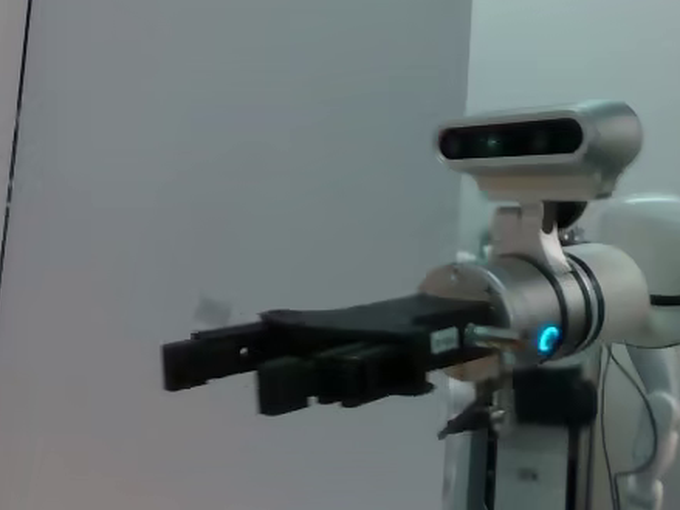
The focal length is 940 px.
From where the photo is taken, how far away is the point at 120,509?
803 mm

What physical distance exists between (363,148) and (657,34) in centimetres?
209.3

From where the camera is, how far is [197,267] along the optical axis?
2.668 feet

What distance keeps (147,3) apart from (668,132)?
6.843 ft

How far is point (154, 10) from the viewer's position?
836 mm

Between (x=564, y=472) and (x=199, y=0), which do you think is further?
(x=564, y=472)

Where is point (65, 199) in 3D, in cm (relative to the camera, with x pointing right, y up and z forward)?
(-24.5, 5.0, 83.2)

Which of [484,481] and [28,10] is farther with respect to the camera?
[484,481]

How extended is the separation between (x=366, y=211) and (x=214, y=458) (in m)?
0.244

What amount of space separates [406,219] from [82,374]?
1.020 ft

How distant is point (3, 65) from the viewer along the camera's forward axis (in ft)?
2.674

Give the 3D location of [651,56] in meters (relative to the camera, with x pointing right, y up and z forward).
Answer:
(0.850, 0.546, 2.648)

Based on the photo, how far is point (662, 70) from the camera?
2642 mm

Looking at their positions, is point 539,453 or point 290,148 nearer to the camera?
point 290,148

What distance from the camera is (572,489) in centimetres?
243.2

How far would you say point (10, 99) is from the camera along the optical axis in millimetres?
827

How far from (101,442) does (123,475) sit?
3.3 centimetres

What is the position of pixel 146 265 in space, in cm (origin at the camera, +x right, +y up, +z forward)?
(-16.9, -1.0, 81.9)

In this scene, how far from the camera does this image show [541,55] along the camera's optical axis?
2682 mm

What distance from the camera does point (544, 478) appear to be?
2.436 metres

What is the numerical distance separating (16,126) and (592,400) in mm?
1783
